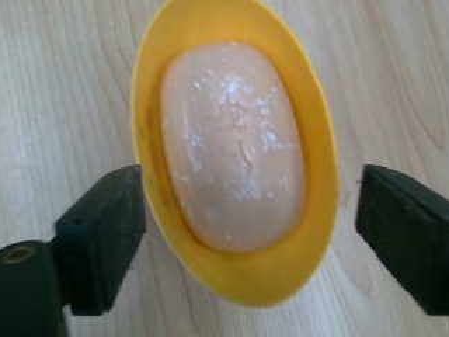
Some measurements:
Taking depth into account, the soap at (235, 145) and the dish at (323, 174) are 4.0 centimeters apart.
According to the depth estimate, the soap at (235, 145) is 13.1 centimeters from the camera.
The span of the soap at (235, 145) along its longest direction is 9.5 centimeters.
